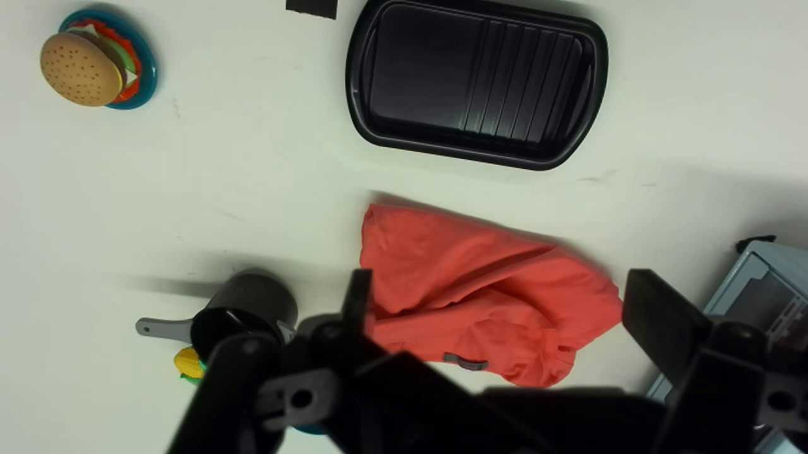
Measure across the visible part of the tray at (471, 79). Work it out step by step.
Real size ≈ 25.9 cm
Opposite edges: (346, 59), (601, 100)
Size in the image = √((601 - 346)² + (100 - 59)²) = 258 px
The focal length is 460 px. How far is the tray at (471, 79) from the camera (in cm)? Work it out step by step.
Distance = focal length · real size / size in the image = 460 · 25.9 / 258 = 46.2 cm
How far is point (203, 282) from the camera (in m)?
0.62
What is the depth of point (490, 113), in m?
0.49
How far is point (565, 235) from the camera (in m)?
0.57
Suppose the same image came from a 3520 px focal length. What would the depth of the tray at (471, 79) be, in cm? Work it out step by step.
Distance = focal length · real size / size in the image = 3520 · 25.9 / 258 = 353.4 cm
